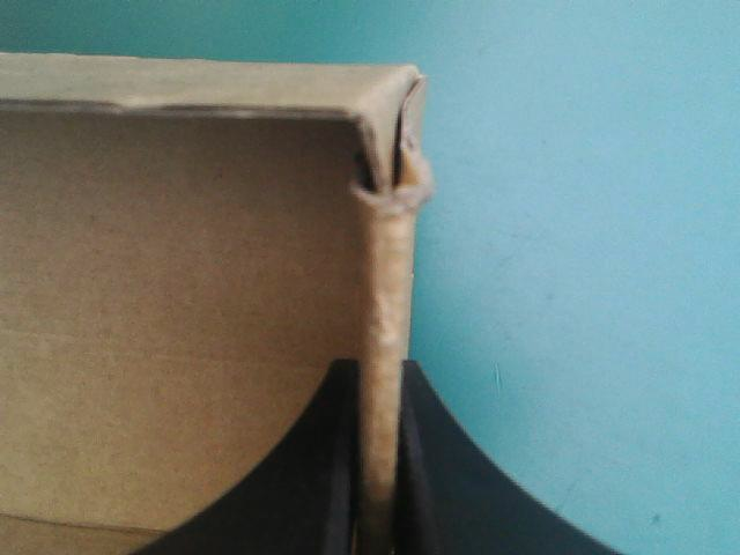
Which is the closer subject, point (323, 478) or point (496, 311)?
point (323, 478)

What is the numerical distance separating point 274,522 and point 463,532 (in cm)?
2.1

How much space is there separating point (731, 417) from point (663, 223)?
77 mm

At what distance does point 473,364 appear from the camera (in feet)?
0.742

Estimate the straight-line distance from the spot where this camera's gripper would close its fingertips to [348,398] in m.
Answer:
0.024

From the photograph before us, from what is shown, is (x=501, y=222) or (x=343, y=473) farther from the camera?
(x=501, y=222)

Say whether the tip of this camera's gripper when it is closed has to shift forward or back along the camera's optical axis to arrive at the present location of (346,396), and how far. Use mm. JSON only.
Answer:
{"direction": "back", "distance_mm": 22}

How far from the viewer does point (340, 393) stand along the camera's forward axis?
0.101 meters

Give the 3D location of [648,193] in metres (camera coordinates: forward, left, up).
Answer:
(0.226, -0.110, 0.022)

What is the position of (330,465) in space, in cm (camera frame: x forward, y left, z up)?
(7.9, 0.5, -3.0)

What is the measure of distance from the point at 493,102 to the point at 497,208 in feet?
0.146

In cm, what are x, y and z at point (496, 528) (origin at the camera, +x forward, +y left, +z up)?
(6.4, -1.4, -3.1)

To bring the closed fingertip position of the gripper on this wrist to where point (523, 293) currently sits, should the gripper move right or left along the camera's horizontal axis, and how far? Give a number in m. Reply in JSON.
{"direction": "right", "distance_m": 0.060}

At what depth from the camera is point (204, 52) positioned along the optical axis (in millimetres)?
250

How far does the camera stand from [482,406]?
224 mm

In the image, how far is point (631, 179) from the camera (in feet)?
0.746

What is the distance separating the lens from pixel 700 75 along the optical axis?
0.228 meters

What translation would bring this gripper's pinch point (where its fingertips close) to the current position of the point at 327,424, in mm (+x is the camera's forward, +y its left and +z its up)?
(-32, 8, 5)

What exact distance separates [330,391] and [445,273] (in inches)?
5.37

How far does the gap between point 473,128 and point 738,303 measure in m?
0.121

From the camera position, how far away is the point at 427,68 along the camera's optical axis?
9.50 inches

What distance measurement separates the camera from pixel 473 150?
0.236m

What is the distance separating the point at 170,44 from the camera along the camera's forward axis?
0.252 metres

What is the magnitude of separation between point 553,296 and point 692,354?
0.180ft

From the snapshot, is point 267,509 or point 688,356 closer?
point 267,509
